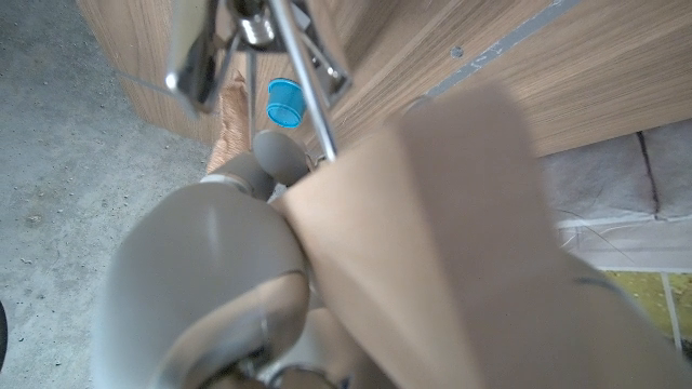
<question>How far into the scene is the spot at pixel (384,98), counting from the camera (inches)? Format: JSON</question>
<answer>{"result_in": 15.4}</answer>
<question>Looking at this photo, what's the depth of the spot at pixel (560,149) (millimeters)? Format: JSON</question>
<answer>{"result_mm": 421}</answer>
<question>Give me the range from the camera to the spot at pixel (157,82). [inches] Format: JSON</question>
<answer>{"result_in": 19.5}</answer>
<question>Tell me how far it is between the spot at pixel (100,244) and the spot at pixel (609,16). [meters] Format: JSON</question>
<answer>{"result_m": 0.969}</answer>
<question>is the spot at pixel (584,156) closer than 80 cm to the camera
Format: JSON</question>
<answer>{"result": true}</answer>
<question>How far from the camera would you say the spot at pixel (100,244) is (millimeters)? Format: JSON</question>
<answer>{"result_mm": 602}</answer>
